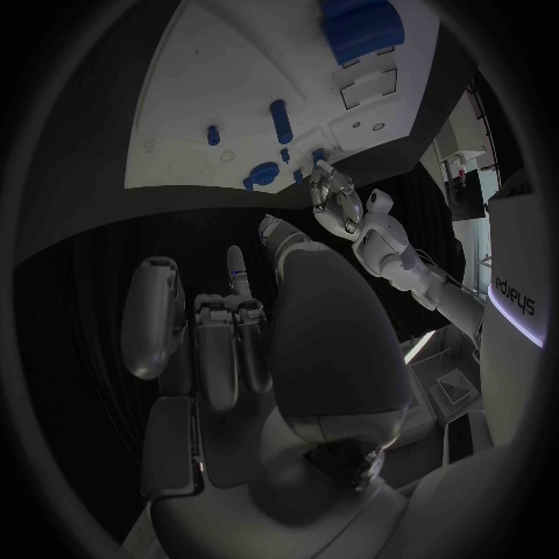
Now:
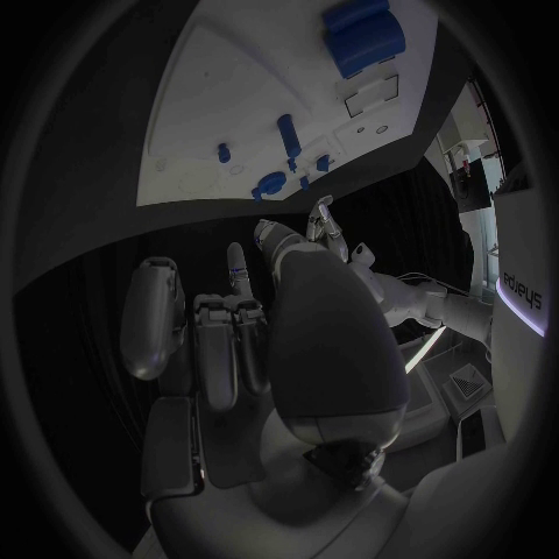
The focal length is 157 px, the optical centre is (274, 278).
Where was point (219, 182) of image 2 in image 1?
[209, 168]
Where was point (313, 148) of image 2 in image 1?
[307, 140]
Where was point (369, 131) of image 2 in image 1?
[366, 127]
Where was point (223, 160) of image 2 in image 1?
[212, 142]
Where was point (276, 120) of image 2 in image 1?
[269, 105]
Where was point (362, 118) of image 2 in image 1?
[359, 111]
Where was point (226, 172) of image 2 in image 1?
[217, 158]
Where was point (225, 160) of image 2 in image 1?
[214, 142]
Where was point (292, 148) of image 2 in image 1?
[284, 133]
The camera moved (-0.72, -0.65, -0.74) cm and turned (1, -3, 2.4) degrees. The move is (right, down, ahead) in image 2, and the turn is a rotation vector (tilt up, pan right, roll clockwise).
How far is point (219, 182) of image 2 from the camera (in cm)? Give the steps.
In image 1: (209, 168)
Lens distortion: too large to triangulate
Depth ~ 23.4 cm
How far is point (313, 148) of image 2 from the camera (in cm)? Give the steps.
In image 1: (307, 140)
Lens distortion: too large to triangulate
Depth ~ 22.7 cm
